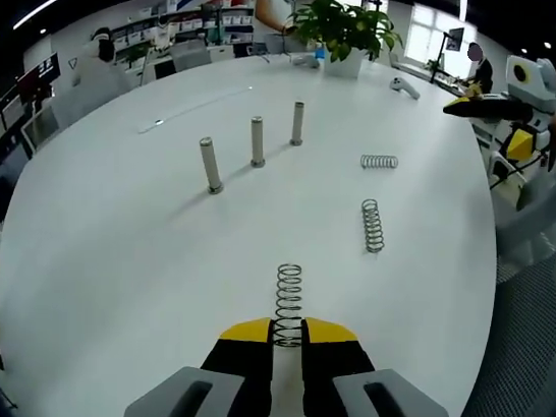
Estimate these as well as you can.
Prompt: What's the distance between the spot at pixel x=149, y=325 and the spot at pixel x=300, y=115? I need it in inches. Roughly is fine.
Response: approx. 11 in

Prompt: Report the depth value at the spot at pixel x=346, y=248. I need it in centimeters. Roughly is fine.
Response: approx. 17 cm

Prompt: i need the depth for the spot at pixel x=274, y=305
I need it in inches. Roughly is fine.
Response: approx. 5 in

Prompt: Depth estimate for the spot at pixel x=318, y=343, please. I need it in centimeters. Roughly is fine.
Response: approx. 7 cm

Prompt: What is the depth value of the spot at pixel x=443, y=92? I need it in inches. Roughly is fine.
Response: approx. 39 in

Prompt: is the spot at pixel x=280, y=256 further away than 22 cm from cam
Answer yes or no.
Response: no

